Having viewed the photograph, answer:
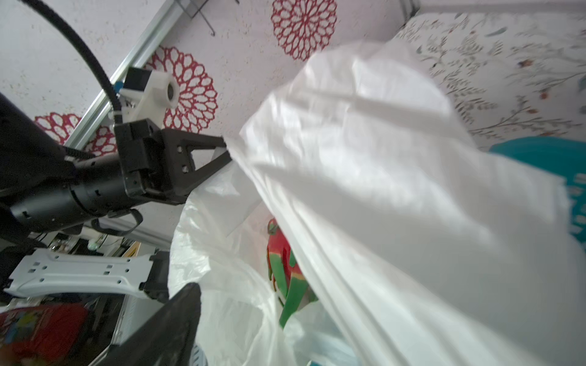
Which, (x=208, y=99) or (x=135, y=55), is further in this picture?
(x=208, y=99)

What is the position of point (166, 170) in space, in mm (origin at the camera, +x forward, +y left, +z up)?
(204, 124, 7)

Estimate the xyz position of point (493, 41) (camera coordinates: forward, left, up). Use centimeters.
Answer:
(34.2, -33.8, 21.3)

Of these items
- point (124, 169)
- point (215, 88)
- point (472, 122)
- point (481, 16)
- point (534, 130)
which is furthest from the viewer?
point (215, 88)

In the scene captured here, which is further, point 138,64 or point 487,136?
point 138,64

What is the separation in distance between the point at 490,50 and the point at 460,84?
0.07 metres

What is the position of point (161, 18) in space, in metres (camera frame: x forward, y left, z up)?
(0.409, 0.258, 0.299)

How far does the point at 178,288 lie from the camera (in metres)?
0.17

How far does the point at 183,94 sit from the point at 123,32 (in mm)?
148

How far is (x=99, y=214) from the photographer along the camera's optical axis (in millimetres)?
205

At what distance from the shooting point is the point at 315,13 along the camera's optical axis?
19.83 inches

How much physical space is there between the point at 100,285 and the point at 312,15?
68.0 cm

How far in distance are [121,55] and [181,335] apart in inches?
22.65

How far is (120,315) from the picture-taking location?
721 mm

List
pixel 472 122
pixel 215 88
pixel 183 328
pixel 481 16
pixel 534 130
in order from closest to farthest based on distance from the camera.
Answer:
pixel 183 328 → pixel 534 130 → pixel 472 122 → pixel 481 16 → pixel 215 88

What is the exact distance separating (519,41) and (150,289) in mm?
707

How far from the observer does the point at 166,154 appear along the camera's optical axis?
206 millimetres

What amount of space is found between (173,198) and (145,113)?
92 millimetres

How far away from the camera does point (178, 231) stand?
188mm

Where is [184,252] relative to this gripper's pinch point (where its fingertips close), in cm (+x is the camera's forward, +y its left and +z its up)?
(8.3, 9.1, -1.0)

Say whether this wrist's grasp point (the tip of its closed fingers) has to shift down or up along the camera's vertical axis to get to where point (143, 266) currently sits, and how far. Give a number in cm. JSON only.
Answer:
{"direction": "down", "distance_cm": 9.9}

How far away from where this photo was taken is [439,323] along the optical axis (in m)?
0.08

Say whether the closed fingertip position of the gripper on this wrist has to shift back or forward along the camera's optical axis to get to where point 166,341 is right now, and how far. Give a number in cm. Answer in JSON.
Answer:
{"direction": "back", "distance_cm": 2.4}

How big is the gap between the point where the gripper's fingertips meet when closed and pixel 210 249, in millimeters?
110

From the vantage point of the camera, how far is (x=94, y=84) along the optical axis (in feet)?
1.50

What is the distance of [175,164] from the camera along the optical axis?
0.675 feet

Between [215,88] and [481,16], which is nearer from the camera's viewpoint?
[481,16]
